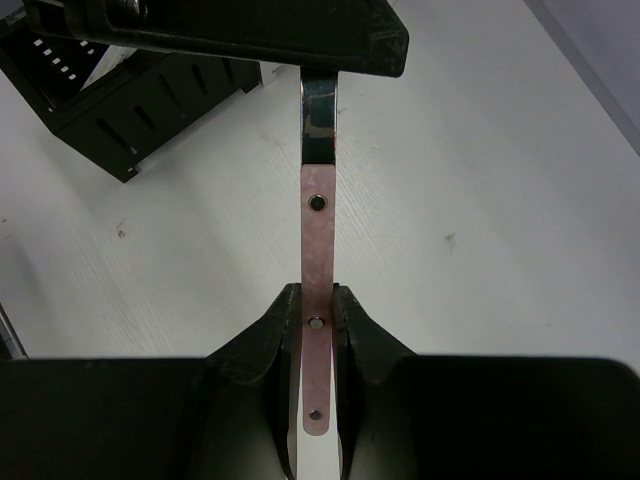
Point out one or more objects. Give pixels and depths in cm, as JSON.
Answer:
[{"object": "pink handle", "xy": [318, 251], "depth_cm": 13.5}, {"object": "slotted black container", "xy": [129, 99], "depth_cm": 32.7}]

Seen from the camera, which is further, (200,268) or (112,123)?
(200,268)

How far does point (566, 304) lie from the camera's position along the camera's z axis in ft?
1.411

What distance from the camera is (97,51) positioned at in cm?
37.6

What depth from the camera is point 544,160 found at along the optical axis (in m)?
0.455

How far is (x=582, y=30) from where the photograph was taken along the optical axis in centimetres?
47.7

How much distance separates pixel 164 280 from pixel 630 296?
0.511 metres

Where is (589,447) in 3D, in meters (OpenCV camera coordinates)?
(0.020, 0.016, 0.029)

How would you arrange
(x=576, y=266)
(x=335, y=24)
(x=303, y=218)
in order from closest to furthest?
(x=335, y=24), (x=303, y=218), (x=576, y=266)

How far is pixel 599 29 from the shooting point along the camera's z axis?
460 mm

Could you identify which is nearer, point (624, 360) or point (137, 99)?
point (137, 99)

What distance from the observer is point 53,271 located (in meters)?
0.408

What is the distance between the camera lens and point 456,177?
44.7 centimetres

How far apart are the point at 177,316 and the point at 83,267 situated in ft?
0.369

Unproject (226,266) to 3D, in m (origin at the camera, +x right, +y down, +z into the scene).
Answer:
(-0.095, 0.030, 0.418)

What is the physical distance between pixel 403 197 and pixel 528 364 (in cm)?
41.8

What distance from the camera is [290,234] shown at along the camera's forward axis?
16.83 inches
